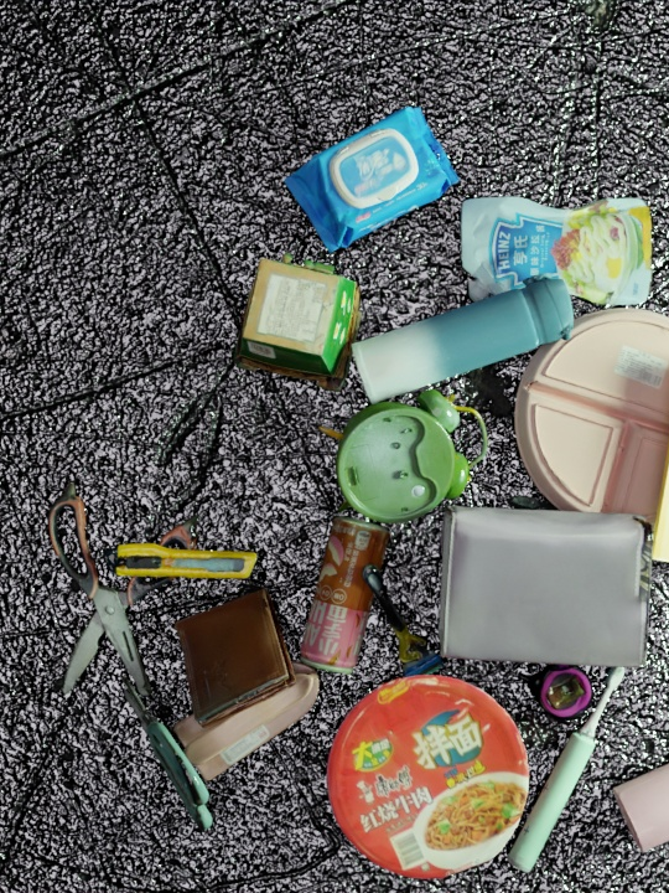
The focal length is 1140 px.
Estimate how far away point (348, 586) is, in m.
1.09
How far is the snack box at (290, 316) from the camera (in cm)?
110.7
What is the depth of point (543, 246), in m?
1.13
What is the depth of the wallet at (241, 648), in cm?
109.9
